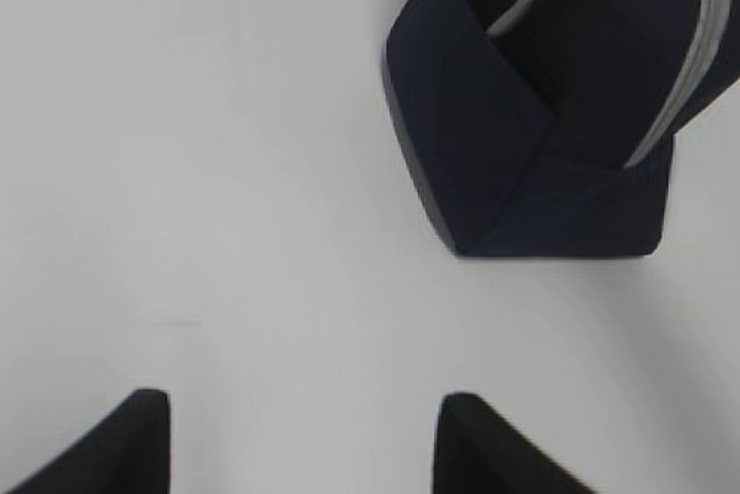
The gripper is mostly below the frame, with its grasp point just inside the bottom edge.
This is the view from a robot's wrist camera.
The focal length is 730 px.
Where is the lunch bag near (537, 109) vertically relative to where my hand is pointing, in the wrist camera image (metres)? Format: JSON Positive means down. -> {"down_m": -0.015}
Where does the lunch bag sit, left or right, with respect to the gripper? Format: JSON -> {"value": "right"}
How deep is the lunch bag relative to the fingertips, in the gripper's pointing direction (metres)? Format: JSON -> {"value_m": 0.299}
